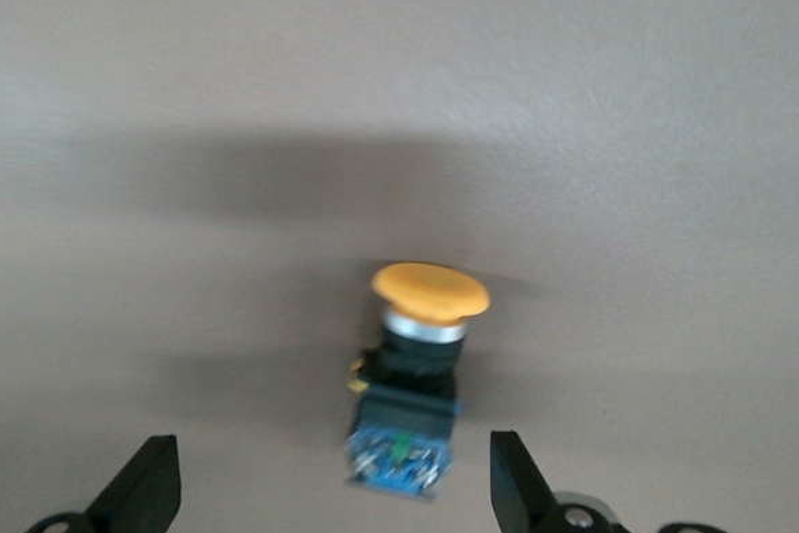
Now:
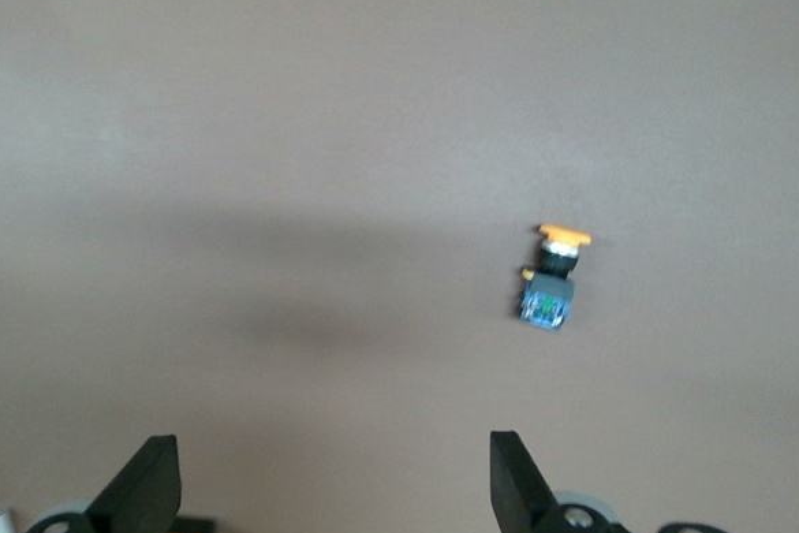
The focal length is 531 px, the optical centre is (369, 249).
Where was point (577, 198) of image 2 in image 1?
[459, 199]
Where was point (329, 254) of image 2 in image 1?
out of view
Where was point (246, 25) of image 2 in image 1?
out of view
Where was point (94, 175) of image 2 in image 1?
out of view
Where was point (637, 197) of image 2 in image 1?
[591, 187]
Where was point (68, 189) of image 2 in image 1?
out of view
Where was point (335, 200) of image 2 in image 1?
out of view
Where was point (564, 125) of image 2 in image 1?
[418, 31]
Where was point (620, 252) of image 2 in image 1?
[560, 308]
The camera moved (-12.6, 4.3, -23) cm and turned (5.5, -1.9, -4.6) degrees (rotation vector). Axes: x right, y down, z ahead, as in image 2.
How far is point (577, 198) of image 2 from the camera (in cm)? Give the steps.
Match in image 1: (459, 199)
Lens distortion: small
Corrected for the turn = (459, 199) rotated by (-5.5, 1.9, 4.6) degrees = (479, 258)
Shift in x = 479 − 577 = -98 px
Pixels from centre = 479 − 369 = 110 px
Depth = (focal length × move right − pixels from centre × move ahead) / shift = (531 × (-12.6) − 110 × (-23)) / (-98) = (-6690.6 − (-2530)) / (-98) = -4160.6 / (-98) = 42.5 cm
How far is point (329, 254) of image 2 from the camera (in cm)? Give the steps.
Match in image 1: out of view, so can't triangulate
Depth ≈ 44.7 cm
